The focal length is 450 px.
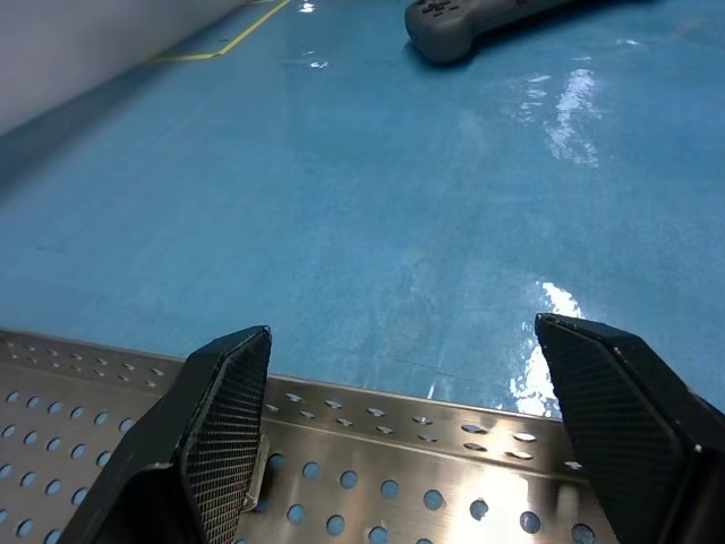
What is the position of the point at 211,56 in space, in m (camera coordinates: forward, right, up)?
(0.512, -0.174, 0.252)

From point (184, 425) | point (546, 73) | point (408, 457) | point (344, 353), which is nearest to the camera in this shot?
point (184, 425)

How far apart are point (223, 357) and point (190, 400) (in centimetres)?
1.3

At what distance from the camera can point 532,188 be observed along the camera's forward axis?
0.257 m

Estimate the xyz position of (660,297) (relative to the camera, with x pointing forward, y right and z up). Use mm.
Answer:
(194, 131, -10)

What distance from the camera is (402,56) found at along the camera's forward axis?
1.340 ft

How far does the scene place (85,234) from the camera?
31.5 centimetres

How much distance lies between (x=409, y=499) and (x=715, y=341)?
0.136 metres

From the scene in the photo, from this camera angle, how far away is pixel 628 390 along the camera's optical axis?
0.234ft

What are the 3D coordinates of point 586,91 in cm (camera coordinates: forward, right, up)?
(31.6, 16.0, 13.1)

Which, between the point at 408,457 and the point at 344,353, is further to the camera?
the point at 344,353

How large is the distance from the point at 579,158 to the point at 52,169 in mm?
422

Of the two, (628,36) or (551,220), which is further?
(628,36)

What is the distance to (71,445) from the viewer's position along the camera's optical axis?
0.194 m

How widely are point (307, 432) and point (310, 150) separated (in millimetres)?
216

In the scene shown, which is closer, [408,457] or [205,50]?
[408,457]

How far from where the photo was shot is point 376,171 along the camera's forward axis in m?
0.297

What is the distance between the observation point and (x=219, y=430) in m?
0.074

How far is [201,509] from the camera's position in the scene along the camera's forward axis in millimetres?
66

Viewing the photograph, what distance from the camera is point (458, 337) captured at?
202 millimetres

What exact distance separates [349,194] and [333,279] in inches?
2.78

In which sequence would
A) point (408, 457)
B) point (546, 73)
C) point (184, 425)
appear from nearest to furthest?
1. point (184, 425)
2. point (408, 457)
3. point (546, 73)

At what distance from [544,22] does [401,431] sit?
0.402 meters
